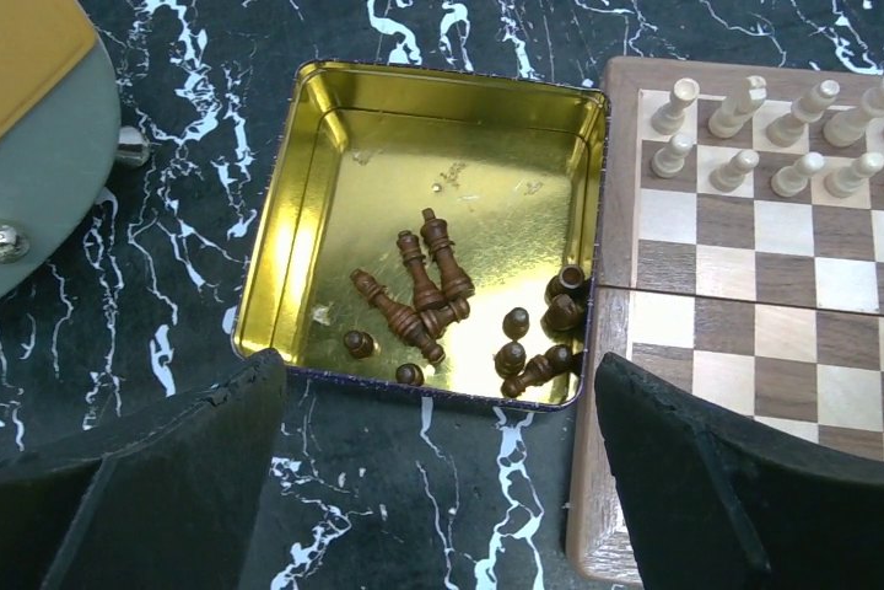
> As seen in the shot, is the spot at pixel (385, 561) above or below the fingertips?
below
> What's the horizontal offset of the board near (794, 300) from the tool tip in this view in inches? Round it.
right by 7 inches
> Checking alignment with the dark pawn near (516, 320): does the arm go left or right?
right
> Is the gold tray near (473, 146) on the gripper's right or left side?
right
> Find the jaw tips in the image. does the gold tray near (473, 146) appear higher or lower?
higher
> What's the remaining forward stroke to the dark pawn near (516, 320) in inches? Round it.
4 inches
